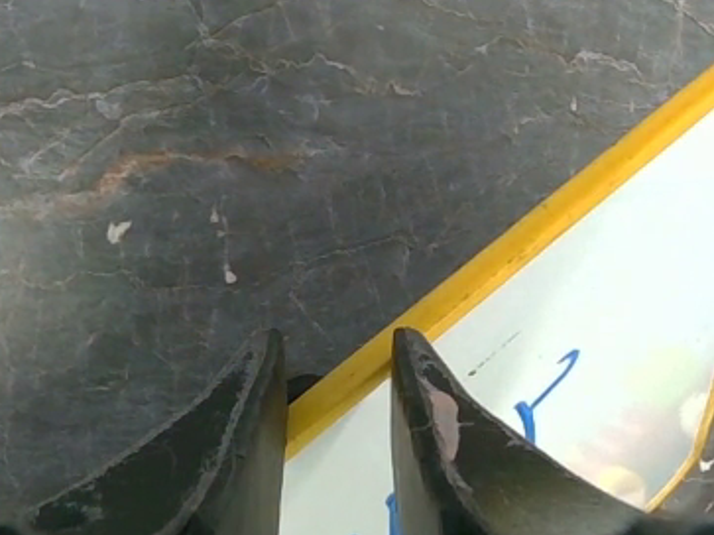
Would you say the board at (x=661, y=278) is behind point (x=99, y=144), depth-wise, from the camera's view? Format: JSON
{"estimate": false}

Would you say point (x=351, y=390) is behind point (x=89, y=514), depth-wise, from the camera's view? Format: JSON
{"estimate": true}

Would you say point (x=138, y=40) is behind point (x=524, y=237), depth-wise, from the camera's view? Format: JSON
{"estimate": true}

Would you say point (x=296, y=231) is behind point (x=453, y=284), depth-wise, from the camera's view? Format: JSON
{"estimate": true}

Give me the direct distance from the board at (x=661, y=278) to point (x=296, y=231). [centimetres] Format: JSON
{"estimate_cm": 16.6}

